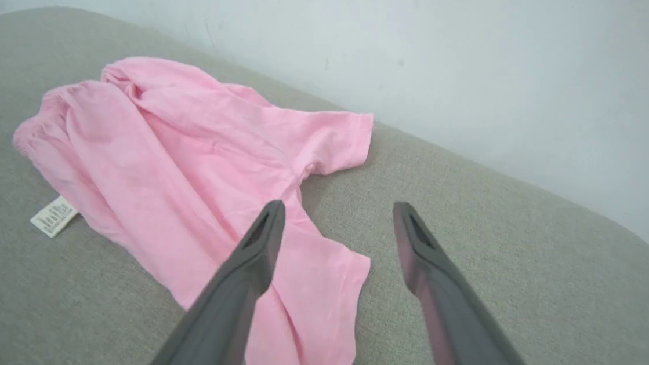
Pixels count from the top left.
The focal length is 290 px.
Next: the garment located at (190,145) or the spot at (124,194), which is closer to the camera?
The spot at (124,194).
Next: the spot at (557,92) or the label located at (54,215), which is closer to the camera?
The label located at (54,215).
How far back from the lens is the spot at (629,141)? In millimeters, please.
365 millimeters.
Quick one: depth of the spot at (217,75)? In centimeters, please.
39.7 centimeters.
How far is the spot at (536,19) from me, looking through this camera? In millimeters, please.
327 millimeters.
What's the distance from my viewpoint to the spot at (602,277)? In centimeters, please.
27.8 centimeters.
